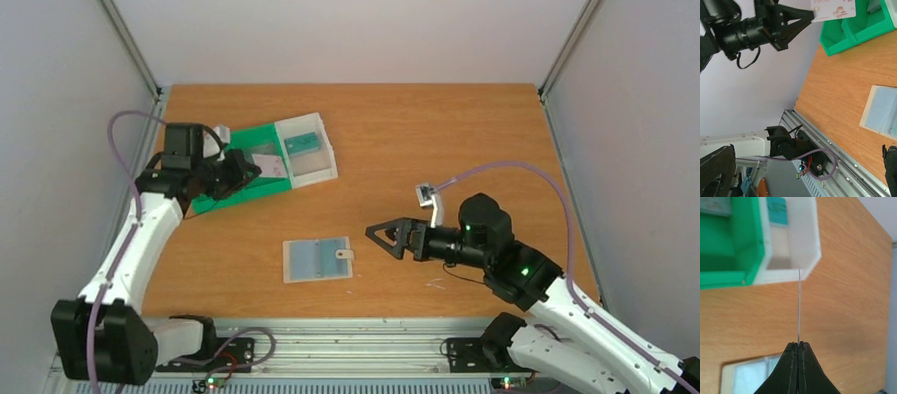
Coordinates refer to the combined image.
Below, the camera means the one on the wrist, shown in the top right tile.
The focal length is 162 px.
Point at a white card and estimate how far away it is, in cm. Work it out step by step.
Position in the image: (833, 9)
Opposite edges: (813, 11), (855, 11)
Size in the image = 855 - 813 = 42 px
Physical size ≈ 8.1 cm
Distance from the camera = focal length · physical size / size in the image = 162 · 8.1 / 42 = 31.2 cm
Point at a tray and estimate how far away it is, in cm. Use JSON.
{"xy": [858, 31], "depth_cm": 45.4}
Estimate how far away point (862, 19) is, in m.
0.466
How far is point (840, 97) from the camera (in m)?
0.484
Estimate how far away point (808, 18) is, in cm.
30.8
